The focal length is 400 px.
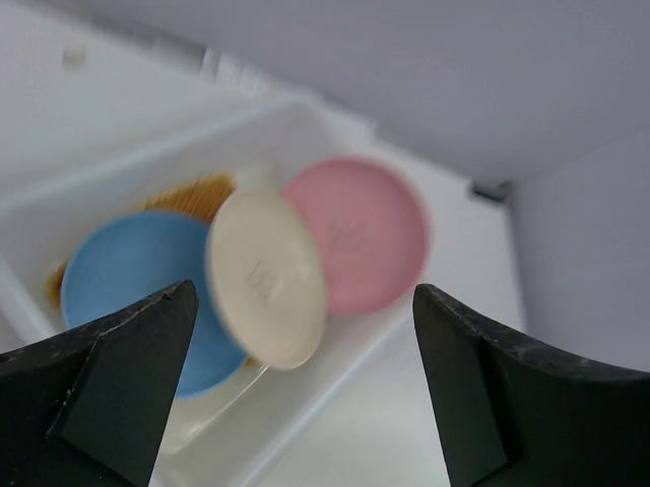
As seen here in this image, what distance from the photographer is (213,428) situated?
0.450 m

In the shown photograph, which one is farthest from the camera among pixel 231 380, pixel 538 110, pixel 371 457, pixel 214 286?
pixel 538 110

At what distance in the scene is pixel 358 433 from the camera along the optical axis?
0.556 meters

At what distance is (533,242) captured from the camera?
2.842ft

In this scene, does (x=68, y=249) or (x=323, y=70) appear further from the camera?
(x=323, y=70)

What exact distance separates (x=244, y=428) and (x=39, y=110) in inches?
17.40

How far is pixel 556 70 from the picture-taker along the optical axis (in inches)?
23.80

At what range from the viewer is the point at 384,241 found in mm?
511

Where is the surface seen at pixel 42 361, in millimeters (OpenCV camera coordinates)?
(-52, 22, 75)

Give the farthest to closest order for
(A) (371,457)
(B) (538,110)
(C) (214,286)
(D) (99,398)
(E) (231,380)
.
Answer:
(B) (538,110), (A) (371,457), (E) (231,380), (C) (214,286), (D) (99,398)

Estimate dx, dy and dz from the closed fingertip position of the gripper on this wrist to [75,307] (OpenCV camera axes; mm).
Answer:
(-218, 39, 216)

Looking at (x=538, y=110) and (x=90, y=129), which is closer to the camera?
(x=90, y=129)

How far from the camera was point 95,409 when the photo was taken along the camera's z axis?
0.279ft

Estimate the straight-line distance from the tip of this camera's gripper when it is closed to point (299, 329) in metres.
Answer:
0.352

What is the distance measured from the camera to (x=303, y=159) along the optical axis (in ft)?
1.972

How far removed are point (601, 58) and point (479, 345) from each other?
2.279 ft

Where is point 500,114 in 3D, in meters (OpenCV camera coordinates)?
(0.322, -0.235, 0.696)

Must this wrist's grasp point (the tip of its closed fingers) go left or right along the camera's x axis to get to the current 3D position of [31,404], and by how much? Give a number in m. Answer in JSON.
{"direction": "left", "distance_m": 0.043}

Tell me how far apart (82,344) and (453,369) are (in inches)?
3.58

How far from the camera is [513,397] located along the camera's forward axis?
0.240ft

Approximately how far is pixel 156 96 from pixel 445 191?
23.24 inches

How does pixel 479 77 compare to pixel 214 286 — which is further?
pixel 479 77

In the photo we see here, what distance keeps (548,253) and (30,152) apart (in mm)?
909

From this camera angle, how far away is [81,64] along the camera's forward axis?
0.521m

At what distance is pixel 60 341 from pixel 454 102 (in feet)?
2.313

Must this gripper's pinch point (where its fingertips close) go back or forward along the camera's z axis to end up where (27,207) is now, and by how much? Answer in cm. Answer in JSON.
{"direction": "forward", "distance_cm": 17.9}

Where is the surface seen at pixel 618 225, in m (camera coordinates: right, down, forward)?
(0.559, -0.040, 0.732)
